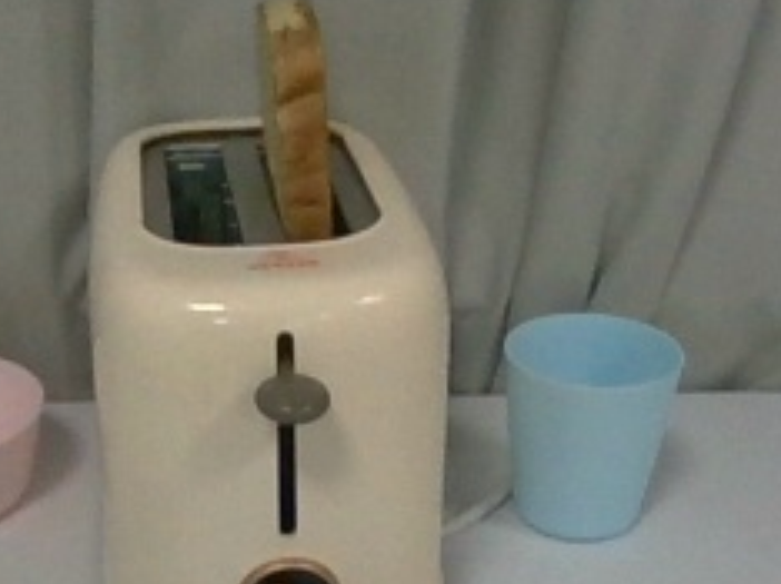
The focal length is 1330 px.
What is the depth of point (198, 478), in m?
0.471
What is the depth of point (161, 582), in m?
0.498
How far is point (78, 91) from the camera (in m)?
0.619
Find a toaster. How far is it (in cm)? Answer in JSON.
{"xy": [268, 365], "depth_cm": 44.9}
